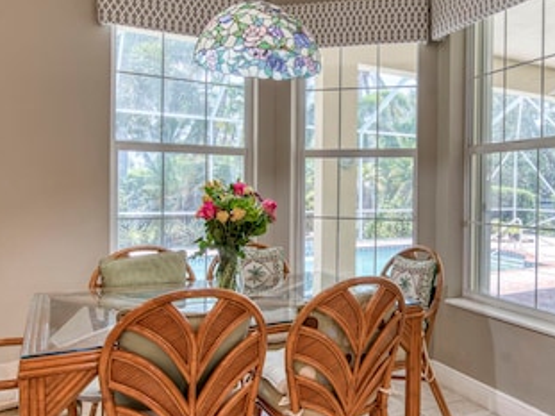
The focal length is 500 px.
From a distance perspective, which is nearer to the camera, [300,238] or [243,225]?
[243,225]

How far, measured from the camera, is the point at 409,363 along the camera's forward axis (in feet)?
6.97

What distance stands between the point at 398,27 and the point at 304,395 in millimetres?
2393

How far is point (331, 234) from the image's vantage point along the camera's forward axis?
3582mm

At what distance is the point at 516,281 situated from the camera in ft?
8.78

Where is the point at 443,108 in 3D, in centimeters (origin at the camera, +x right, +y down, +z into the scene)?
(109, -65, 309)

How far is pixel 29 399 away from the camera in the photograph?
166cm

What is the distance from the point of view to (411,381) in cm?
211

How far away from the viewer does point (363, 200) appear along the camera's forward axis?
3.47 metres

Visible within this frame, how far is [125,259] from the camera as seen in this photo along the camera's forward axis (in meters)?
2.72

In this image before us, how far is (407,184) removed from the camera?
3.31m

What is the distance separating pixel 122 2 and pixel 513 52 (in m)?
2.36

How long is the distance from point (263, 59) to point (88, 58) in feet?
4.99

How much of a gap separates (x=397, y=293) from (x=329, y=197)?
1820mm

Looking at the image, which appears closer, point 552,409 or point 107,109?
point 552,409

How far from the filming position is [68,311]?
2.21m

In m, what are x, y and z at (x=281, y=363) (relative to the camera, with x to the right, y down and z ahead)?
(0.03, 0.65, 2.16)

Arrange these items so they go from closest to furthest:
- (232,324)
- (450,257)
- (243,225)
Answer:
1. (232,324)
2. (243,225)
3. (450,257)

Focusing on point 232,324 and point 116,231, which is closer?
point 232,324

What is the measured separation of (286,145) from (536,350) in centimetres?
213

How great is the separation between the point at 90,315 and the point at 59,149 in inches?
56.7

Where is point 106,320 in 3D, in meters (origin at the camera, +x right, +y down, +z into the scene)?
(-0.62, 0.42, 2.05)

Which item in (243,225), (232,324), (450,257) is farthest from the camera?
(450,257)
